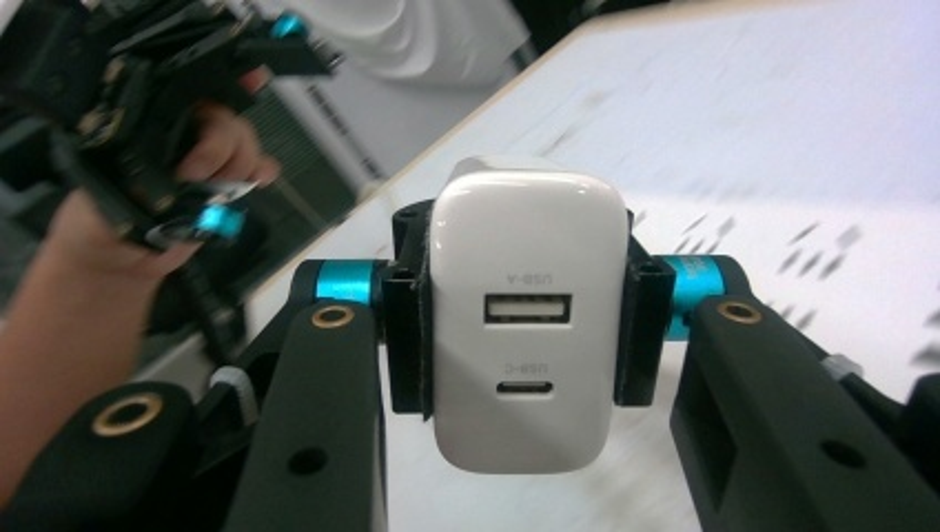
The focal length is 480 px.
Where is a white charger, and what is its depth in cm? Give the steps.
Location: (530, 220)
Opposite edges: (432, 311), (618, 323)
Apparent size = √((618 - 432)² + (323 - 311)²) = 186 px
Actual size ≈ 3.1 cm
Distance from the camera = focal length · actual size / apparent size = 480 · 3.1 / 186 = 8.0 cm
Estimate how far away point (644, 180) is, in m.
0.30
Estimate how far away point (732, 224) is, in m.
0.20
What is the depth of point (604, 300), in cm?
7.8
